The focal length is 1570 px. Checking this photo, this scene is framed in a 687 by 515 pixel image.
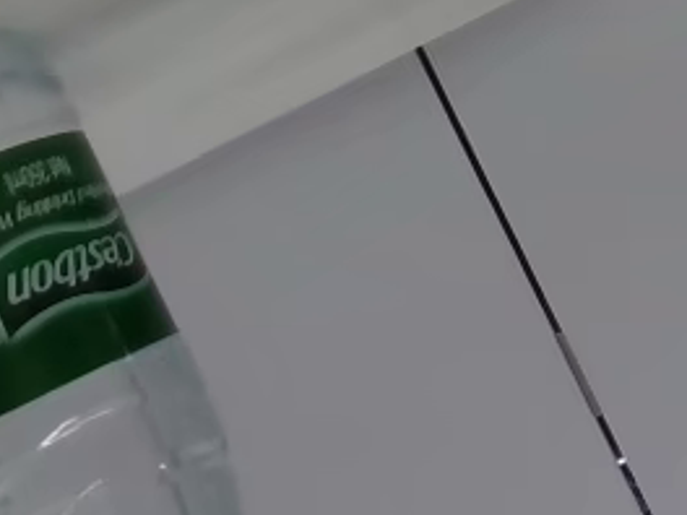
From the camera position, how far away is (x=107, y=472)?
1.181 feet

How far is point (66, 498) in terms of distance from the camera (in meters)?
0.359

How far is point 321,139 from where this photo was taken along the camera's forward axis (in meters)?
0.816

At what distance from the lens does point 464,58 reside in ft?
2.613

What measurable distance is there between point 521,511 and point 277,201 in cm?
20.1

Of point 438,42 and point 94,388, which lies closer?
point 94,388

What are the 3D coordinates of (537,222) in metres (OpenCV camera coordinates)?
(0.098, -0.017, 0.799)

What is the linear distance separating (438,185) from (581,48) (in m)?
0.102

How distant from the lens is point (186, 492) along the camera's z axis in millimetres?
369

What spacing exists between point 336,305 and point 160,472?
45.7cm

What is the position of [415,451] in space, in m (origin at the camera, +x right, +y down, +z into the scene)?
(0.037, 0.099, 0.817)

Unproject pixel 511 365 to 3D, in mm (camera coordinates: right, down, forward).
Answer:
(85, 55, 806)

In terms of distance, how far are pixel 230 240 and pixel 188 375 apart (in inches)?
17.73

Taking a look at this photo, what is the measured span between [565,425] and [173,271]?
0.713ft

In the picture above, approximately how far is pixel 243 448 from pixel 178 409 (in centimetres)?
46.4

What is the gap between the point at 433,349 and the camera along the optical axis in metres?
0.813

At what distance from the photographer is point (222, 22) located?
486 mm

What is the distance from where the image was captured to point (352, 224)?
0.816m

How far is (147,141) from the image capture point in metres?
0.673
